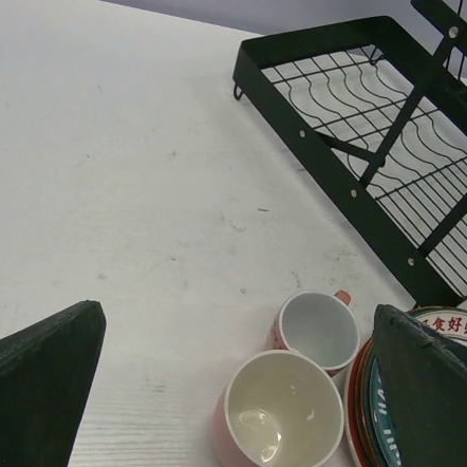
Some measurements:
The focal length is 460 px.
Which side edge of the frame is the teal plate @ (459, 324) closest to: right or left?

Right

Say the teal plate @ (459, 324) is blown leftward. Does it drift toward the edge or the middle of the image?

The middle

